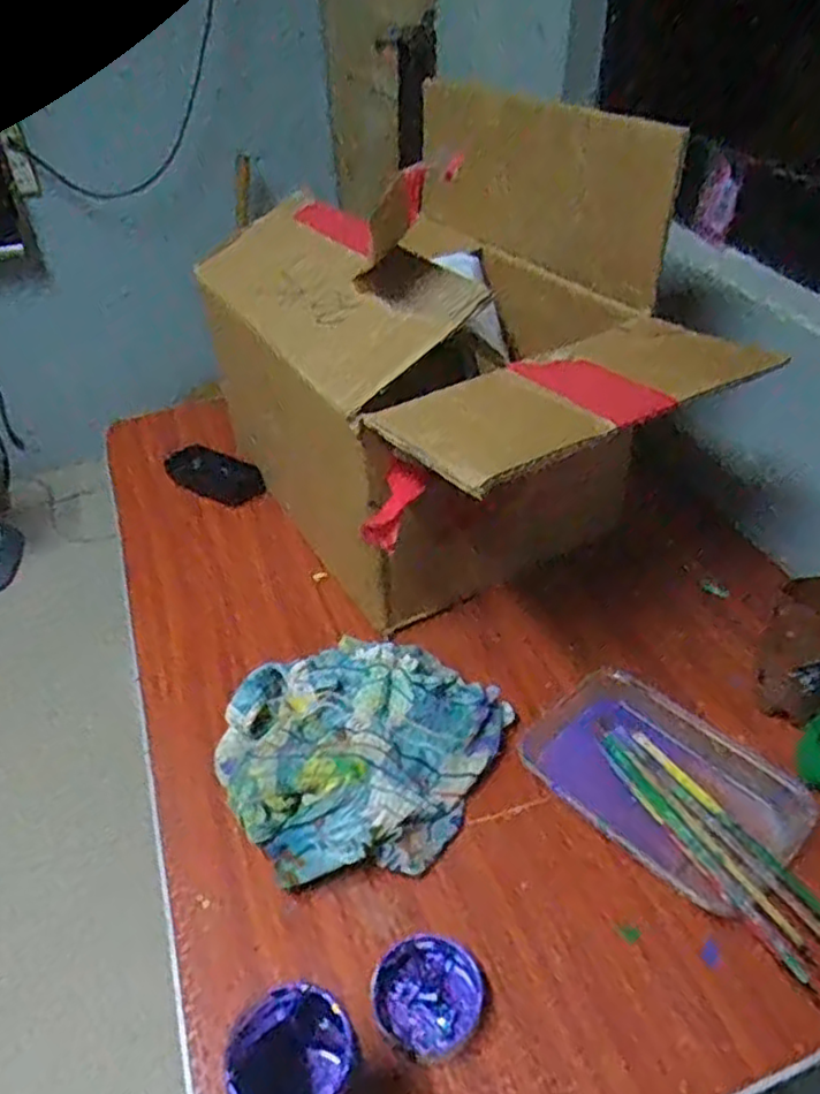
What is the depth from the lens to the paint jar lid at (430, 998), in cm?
42.5
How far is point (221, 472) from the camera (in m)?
0.821
